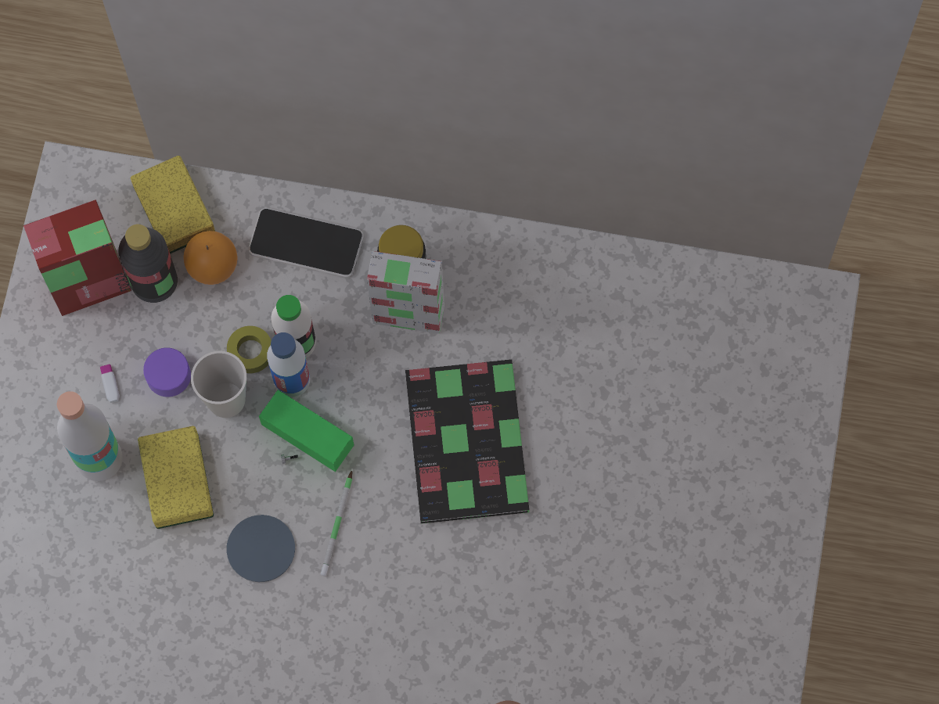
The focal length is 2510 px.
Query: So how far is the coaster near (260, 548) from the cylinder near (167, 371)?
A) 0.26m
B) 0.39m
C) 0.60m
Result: A
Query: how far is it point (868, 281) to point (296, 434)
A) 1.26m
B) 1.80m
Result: A
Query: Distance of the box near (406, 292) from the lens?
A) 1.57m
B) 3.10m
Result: B
